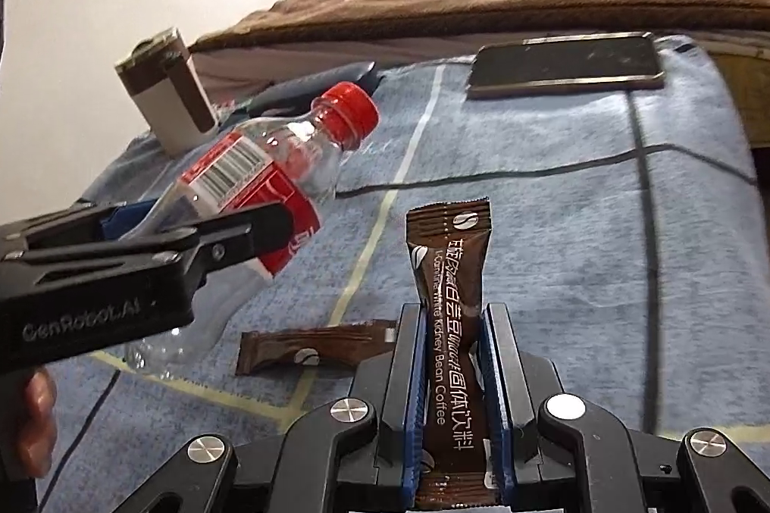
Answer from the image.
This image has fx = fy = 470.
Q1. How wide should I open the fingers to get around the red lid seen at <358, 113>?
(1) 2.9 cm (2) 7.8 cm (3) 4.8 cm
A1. 1

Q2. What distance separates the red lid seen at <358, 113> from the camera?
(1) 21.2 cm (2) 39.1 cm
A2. 1

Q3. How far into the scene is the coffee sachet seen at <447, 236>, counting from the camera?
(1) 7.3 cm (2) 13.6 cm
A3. 2

